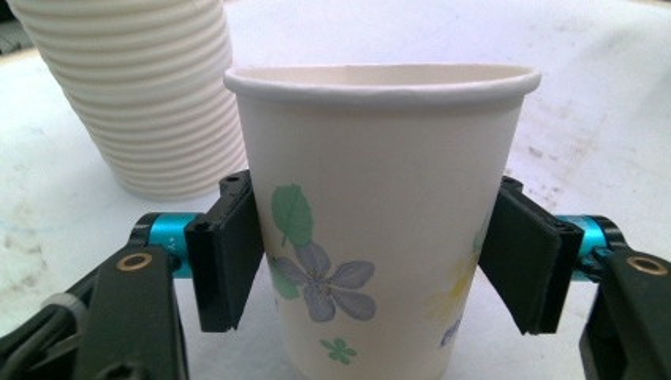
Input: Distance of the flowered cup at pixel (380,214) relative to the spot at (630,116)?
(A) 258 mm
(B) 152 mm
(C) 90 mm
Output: A
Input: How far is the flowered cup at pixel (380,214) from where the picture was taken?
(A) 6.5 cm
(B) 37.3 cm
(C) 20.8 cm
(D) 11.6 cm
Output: A
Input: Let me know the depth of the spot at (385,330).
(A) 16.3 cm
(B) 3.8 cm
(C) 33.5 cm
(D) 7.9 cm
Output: D
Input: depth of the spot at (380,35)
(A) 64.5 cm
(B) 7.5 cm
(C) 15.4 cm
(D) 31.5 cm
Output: D
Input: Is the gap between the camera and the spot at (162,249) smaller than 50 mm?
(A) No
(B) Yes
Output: A
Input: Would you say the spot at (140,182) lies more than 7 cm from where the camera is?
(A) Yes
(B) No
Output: A
